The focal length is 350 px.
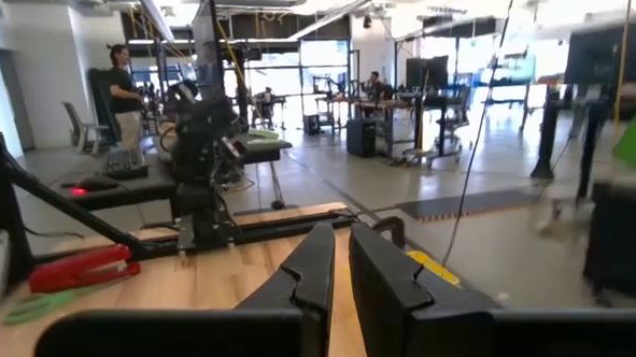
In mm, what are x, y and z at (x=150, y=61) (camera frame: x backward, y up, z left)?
(-5589, 1902, 2736)

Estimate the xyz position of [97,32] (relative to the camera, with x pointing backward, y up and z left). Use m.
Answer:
(-5.556, 2.379, 3.600)

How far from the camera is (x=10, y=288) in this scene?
651mm

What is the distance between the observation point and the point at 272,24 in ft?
18.811

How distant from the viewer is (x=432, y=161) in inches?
192.01

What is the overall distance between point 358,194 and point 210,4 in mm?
2801

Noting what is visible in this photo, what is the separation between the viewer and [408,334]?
0.211ft

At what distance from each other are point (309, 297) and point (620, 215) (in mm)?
2281

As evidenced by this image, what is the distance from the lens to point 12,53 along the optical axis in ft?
17.236

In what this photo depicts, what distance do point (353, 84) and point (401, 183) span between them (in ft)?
8.239

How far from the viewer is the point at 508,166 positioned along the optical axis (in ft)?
14.843

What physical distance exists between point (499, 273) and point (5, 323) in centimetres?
233.1

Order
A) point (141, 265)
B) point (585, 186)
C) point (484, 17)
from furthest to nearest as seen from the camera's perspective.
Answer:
point (484, 17) > point (585, 186) > point (141, 265)

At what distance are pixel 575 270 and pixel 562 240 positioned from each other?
45.1 centimetres

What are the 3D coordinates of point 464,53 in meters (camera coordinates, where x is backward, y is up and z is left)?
(-4.997, 1.794, -2.093)

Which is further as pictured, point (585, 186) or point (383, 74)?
point (383, 74)

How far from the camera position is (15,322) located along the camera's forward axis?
0.557 meters

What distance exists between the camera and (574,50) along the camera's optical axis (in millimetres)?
2837

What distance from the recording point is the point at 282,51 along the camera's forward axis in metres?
5.747

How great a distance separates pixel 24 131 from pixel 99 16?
7.174ft

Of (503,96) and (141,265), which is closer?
(141,265)

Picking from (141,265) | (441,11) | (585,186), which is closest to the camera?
(141,265)
